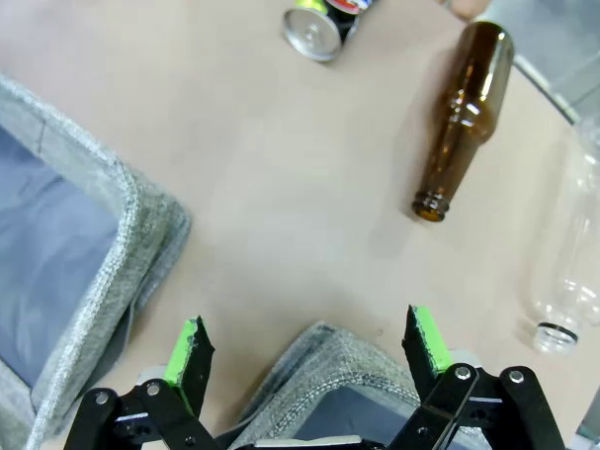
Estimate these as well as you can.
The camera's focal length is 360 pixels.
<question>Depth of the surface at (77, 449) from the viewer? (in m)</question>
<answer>Roughly 0.064 m.</answer>
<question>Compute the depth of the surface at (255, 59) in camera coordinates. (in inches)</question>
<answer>Approximately 10.6 in.</answer>
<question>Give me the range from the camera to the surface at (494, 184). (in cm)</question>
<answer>It's about 28.5 cm away.</answer>
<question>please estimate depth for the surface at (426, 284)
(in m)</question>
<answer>The surface at (426, 284) sits about 0.263 m away.</answer>
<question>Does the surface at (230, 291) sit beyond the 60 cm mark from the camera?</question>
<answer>No</answer>
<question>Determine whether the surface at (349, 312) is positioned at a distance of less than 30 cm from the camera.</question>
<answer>Yes</answer>
